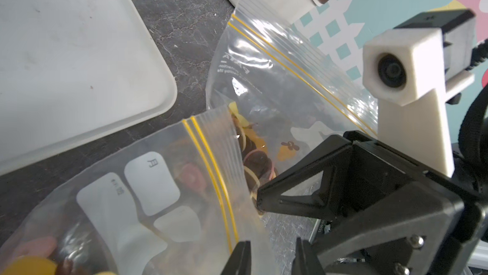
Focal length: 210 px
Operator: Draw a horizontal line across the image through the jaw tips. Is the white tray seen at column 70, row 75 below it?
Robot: no
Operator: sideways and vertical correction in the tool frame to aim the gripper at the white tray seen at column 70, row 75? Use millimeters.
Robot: 173 left, 48 up
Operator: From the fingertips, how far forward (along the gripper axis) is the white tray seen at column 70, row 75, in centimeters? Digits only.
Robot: 12.1
